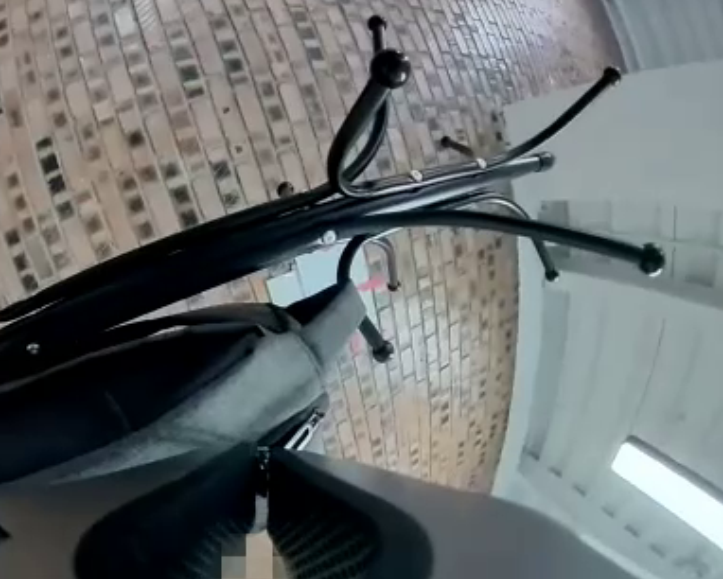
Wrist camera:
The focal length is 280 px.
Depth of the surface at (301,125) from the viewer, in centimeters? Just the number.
69
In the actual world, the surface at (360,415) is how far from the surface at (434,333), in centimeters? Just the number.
38
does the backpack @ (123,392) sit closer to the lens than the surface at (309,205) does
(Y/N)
Y
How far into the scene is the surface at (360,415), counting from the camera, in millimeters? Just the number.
951
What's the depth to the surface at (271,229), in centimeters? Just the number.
20
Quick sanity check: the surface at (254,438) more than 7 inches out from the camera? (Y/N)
N
